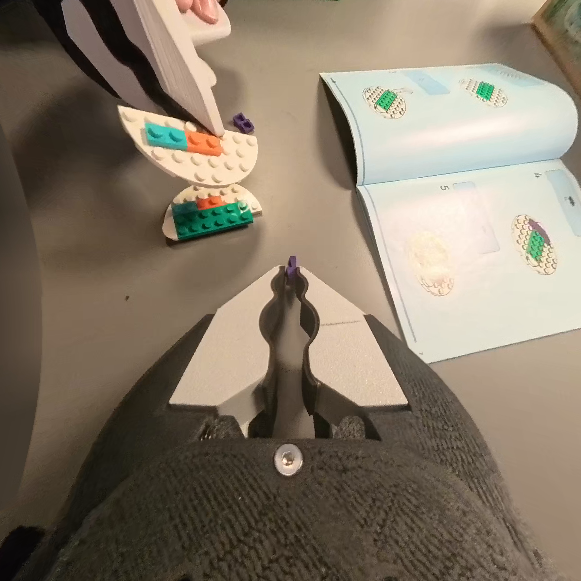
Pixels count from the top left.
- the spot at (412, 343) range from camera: 14.7cm.
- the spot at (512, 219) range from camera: 17.6cm.
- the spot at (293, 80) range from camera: 20.5cm.
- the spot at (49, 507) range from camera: 11.4cm.
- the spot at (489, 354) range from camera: 14.9cm.
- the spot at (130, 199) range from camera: 16.3cm.
